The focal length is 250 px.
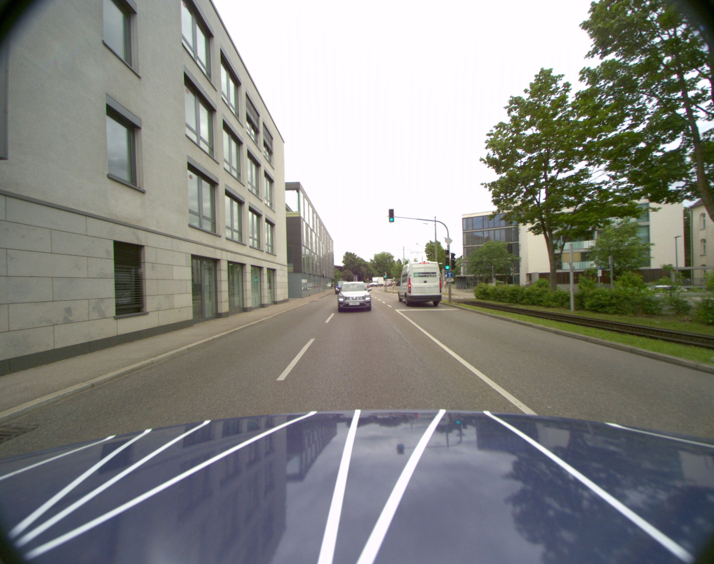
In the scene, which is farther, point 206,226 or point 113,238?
point 206,226

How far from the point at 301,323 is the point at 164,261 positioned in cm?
534

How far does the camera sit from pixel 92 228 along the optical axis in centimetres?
605

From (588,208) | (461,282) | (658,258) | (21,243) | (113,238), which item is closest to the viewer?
(21,243)

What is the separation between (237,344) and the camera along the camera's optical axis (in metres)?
7.36

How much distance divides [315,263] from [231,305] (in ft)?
75.4

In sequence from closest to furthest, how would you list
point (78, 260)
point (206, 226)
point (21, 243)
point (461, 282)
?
point (21, 243)
point (78, 260)
point (206, 226)
point (461, 282)

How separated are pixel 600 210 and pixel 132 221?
63.2 feet

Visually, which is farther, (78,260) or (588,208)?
(588,208)

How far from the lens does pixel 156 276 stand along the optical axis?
794cm

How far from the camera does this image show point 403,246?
189ft

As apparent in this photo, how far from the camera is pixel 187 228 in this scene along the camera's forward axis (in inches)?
374

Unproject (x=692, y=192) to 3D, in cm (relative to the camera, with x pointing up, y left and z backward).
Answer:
(346, -1256, -943)

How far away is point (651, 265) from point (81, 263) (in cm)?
4839

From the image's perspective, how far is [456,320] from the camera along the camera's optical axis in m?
10.7

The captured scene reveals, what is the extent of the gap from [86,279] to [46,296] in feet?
2.73

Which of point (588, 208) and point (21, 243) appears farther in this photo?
point (588, 208)

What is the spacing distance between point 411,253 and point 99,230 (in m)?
33.3

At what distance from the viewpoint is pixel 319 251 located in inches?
1630

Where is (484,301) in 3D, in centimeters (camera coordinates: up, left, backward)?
(-128, -997, -1974)

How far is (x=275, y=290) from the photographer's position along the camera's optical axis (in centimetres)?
1969

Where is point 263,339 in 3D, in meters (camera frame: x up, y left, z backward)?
(-1.72, 3.02, -7.95)

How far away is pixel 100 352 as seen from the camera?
20.1 ft
